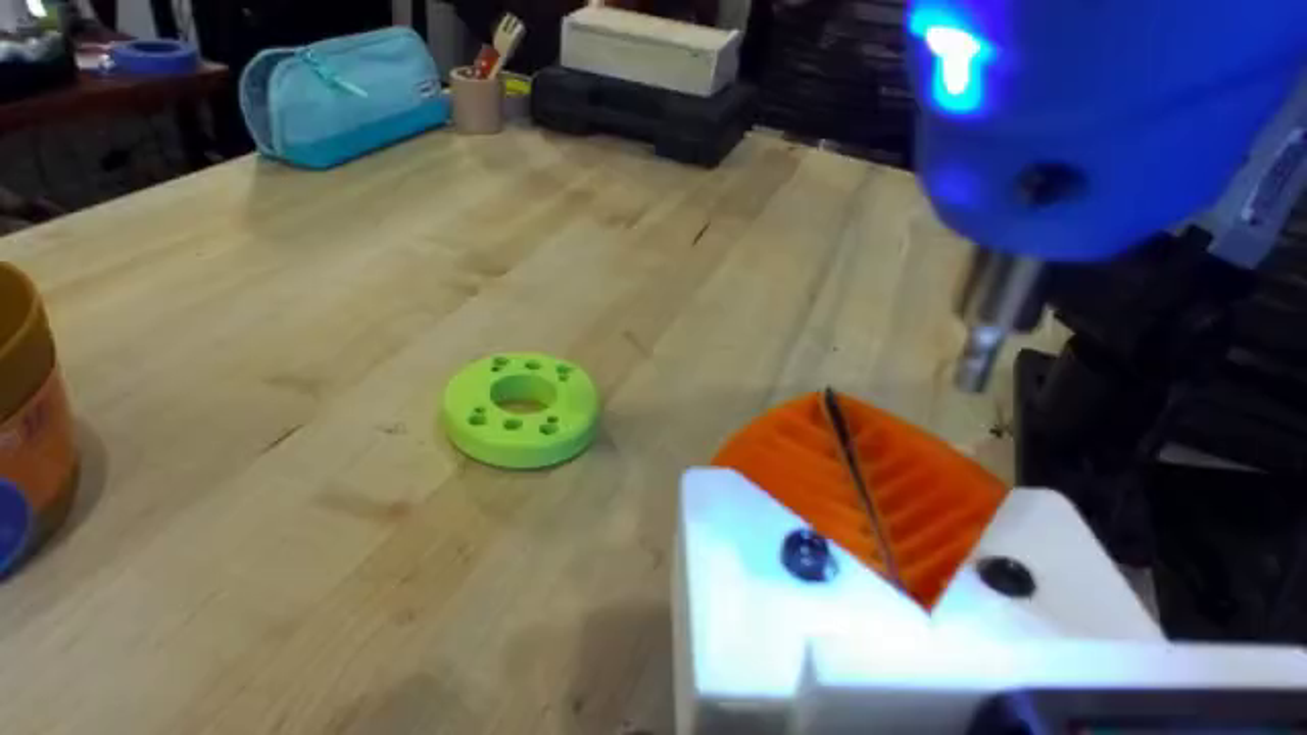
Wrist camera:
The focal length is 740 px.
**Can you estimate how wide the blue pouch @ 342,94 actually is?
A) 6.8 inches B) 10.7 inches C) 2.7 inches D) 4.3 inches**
D

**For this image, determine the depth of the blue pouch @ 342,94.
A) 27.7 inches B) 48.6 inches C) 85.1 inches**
A

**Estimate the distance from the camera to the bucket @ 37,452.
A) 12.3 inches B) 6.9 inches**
A

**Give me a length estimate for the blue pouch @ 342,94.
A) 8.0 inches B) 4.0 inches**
A

